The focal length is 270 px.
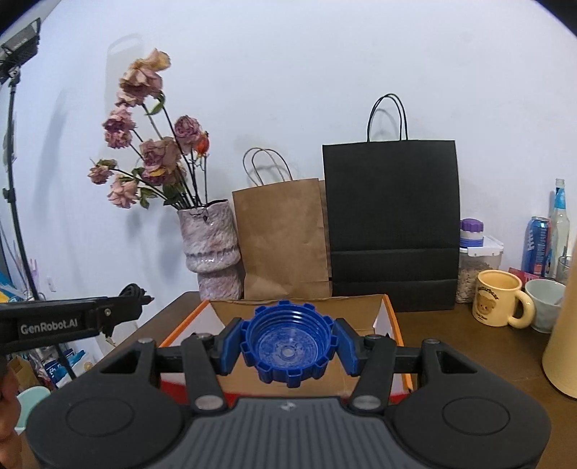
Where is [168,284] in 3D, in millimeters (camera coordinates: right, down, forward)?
(-387, 79, 796)

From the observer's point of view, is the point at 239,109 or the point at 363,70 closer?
the point at 363,70

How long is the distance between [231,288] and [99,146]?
0.715 meters

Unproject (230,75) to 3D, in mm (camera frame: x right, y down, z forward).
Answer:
(-146, -454, 536)

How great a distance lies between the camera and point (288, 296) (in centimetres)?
58.9

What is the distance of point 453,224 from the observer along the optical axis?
421 mm

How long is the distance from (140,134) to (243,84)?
0.351 metres

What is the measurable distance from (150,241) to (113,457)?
842mm

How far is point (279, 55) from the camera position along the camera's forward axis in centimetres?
49.1

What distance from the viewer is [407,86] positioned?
0.451 meters

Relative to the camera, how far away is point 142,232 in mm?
760

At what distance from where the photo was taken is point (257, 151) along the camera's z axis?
1.840 ft

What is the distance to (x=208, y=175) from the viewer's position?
63.9cm

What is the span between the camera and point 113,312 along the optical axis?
118 mm

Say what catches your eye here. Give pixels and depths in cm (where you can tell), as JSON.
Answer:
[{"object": "blue ribbed screw cap", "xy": [288, 349], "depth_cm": 13.1}, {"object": "yellow mug", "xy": [498, 302], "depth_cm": 36.0}, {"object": "can", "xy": [537, 246]}, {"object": "open cardboard box", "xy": [391, 316], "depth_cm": 35.6}, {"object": "pale cup", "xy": [544, 305]}]

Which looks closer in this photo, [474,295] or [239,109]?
[474,295]

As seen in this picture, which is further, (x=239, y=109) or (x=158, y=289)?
(x=158, y=289)

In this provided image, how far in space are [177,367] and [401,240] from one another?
45.4 centimetres
